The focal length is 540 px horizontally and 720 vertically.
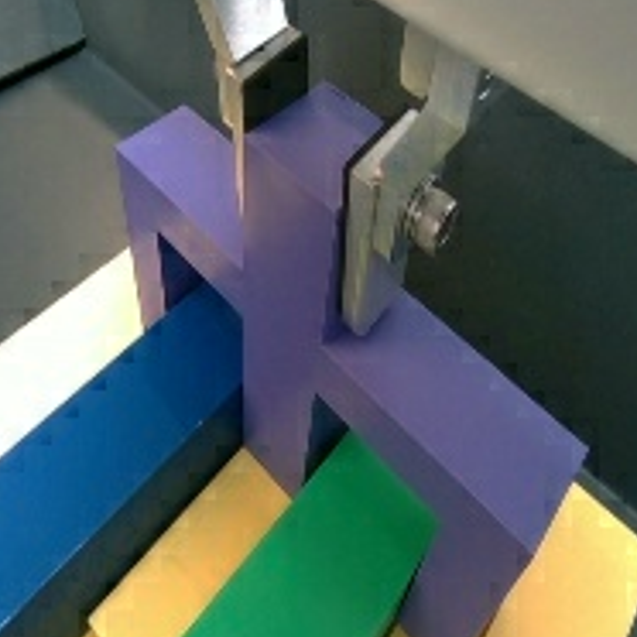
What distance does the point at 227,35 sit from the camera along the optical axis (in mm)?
122

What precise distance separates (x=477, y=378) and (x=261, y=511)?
0.286ft

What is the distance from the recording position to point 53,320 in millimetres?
223

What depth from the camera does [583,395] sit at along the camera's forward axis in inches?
10.60

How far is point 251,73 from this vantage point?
0.404ft

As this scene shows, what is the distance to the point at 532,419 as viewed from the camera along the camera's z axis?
13.4 centimetres

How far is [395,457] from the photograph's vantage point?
13.7 centimetres

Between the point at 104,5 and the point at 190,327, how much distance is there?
1.014 ft

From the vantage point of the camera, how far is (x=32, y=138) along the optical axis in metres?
0.38

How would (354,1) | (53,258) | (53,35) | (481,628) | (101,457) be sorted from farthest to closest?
(53,35) > (53,258) > (354,1) > (101,457) > (481,628)

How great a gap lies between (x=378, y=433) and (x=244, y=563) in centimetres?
4.9

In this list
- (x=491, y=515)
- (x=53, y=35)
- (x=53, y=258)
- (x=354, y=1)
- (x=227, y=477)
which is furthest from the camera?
(x=53, y=35)

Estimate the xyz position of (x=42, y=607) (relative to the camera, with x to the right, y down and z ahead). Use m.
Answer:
(-0.078, 0.061, 0.142)

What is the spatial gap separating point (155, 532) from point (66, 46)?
36.6cm

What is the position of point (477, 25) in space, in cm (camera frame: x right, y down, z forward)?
(2.0, -2.8, 7.2)

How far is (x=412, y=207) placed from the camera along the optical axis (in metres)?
0.11

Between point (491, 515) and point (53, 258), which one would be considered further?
point (53, 258)

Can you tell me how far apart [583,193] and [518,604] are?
0.14 metres

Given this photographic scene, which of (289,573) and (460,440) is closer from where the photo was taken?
(460,440)

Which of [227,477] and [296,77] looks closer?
[296,77]

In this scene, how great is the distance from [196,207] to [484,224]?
0.554 ft

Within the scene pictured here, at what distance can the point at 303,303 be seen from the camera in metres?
0.14

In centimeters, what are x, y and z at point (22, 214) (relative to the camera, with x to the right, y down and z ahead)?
(-18.9, -5.0, 33.3)
